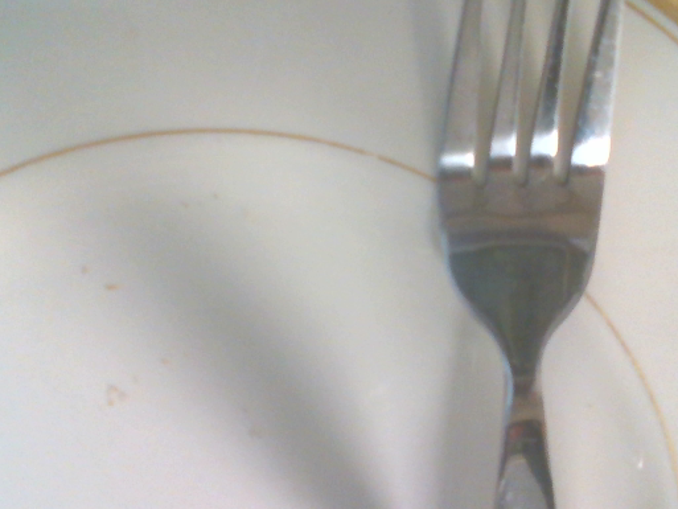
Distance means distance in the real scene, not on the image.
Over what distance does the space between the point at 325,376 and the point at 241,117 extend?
0.050 metres

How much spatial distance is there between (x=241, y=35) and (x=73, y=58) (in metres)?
0.028

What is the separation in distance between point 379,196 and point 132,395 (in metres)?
0.057

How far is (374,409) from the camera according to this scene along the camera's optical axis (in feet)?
0.494

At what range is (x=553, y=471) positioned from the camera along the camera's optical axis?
15.3cm

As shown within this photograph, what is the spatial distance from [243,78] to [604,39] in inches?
2.46

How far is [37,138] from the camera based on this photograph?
0.137 meters

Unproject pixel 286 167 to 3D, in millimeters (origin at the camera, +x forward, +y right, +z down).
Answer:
(142, -9, -15)

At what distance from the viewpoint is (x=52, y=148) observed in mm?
137

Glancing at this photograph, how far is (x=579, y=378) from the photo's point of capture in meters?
0.151

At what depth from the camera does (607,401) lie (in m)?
0.151

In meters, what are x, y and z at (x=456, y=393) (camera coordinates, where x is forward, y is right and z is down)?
(0.151, 0.022, 0.026)

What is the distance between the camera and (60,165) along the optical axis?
0.454 feet

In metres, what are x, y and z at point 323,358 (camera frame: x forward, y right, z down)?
(0.148, -0.003, 0.019)

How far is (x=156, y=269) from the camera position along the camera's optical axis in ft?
0.467

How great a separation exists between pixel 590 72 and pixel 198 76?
0.068 meters

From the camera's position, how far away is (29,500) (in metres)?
0.142

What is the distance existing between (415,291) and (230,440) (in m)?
0.044
